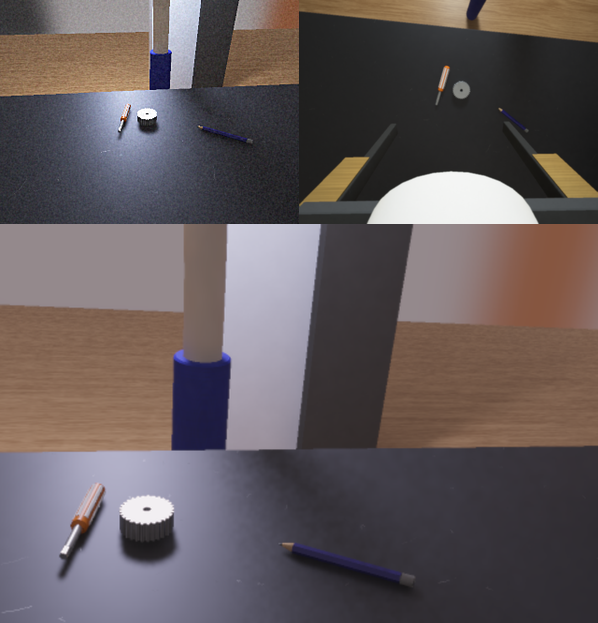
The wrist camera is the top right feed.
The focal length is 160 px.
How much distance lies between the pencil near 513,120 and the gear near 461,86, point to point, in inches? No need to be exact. Roughly 8 inches.
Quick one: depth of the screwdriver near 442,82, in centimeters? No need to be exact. Roughly 44 centimeters.
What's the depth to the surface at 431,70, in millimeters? Roughly 447 millimeters.
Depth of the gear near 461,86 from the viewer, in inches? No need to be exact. Roughly 17 inches.
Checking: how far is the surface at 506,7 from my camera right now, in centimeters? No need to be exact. Roughly 122 centimeters.
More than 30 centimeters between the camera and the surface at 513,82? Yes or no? Yes.
